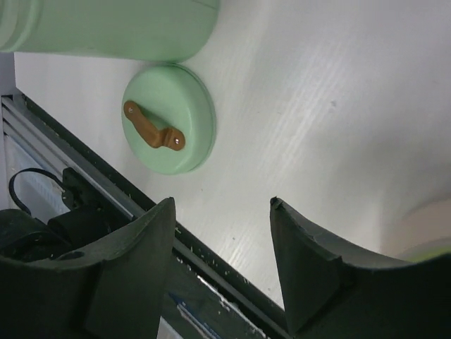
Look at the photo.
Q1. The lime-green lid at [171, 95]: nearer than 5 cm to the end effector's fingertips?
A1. No.

